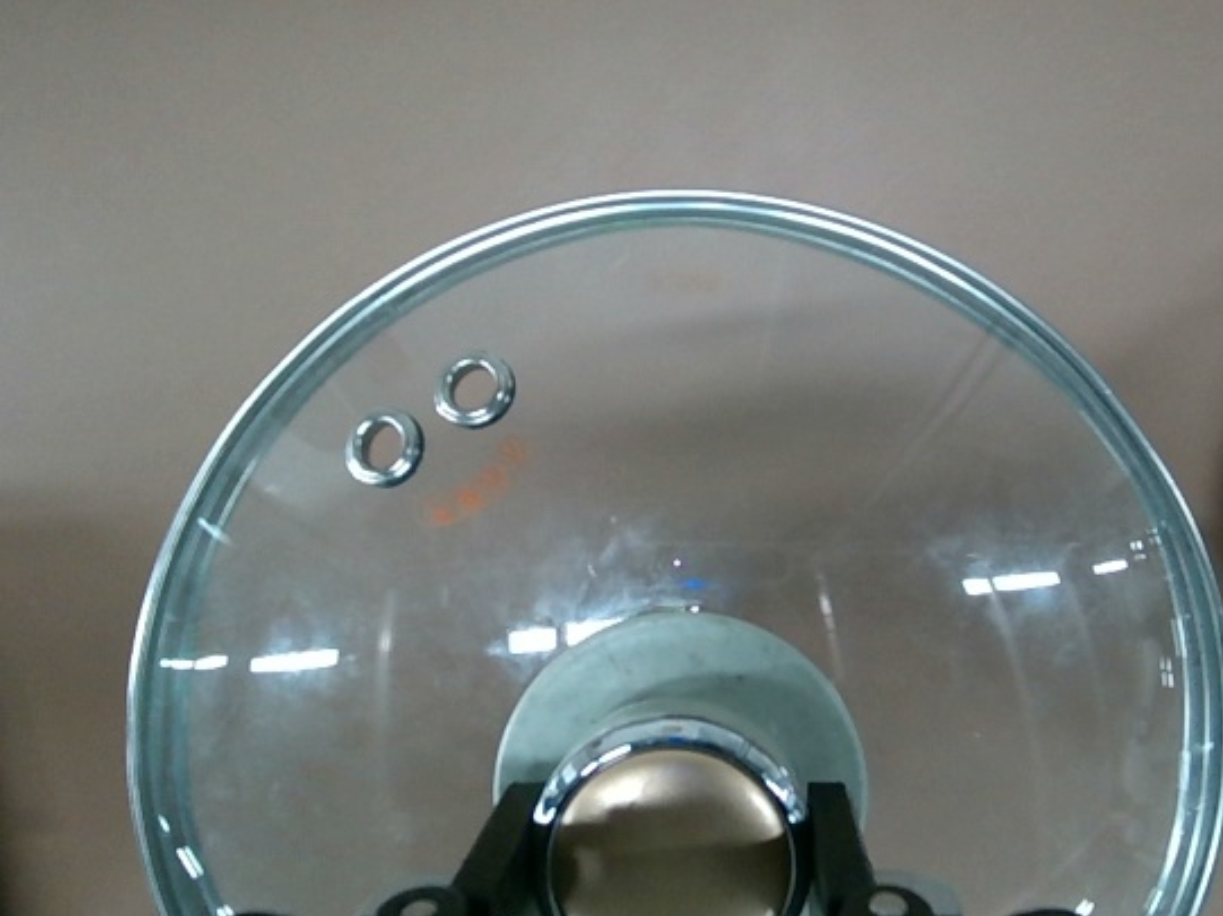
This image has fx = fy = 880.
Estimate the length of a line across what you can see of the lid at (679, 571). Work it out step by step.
Actual span ~ 22.7 cm
Opposite edges: (161, 552), (1214, 591)
Span in the image = sqrt((1214 - 161)**2 + (591 - 552)**2) = 1054 px
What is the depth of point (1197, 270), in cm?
41.8
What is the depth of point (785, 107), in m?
0.407
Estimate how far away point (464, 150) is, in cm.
41.7
